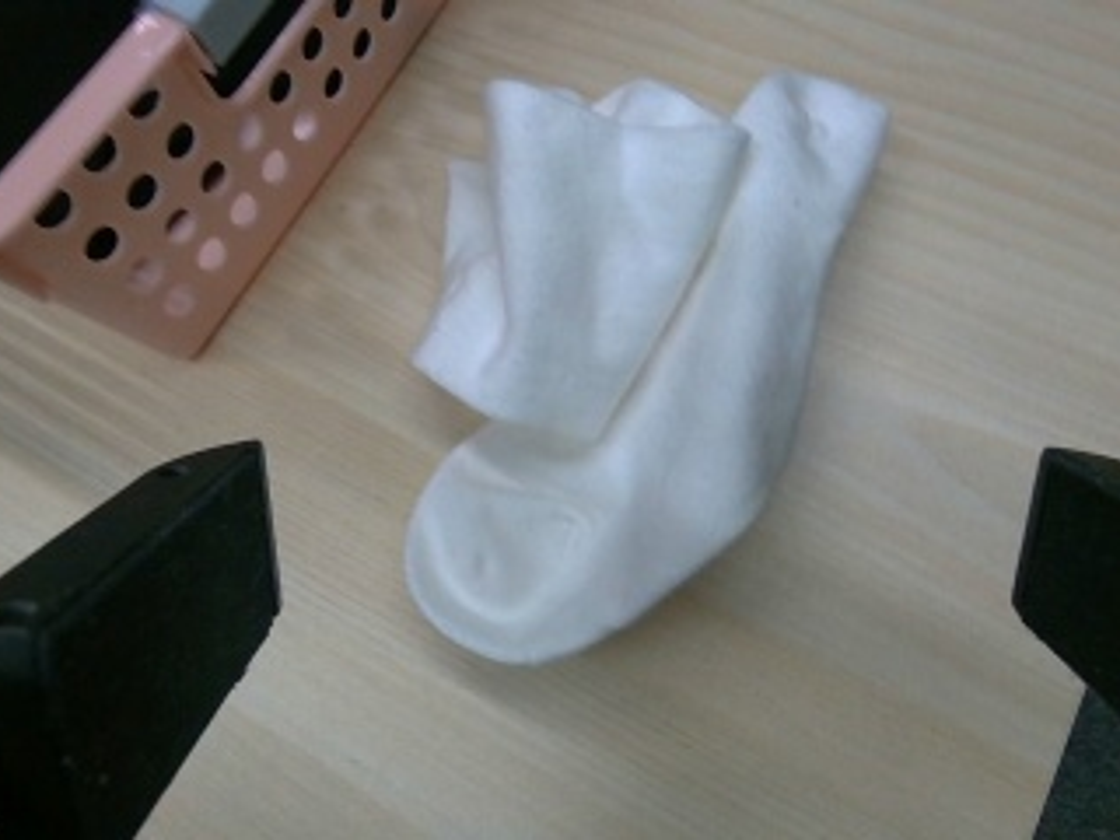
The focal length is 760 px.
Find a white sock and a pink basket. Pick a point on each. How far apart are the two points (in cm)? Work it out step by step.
White sock: at (565, 526), depth ≈ 18.5 cm
Pink basket: at (131, 218), depth ≈ 17.1 cm
Offset across the image ≈ 12.2 cm
Depth offset = 18.5 − 17.1 = 1.4 cm
Total distance = √(offset across the image² + depth offset²) = √(12.2² + 1.4²) = 12.3 cm
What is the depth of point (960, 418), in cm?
19.4
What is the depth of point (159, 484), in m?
0.077
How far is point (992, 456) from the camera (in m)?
0.191
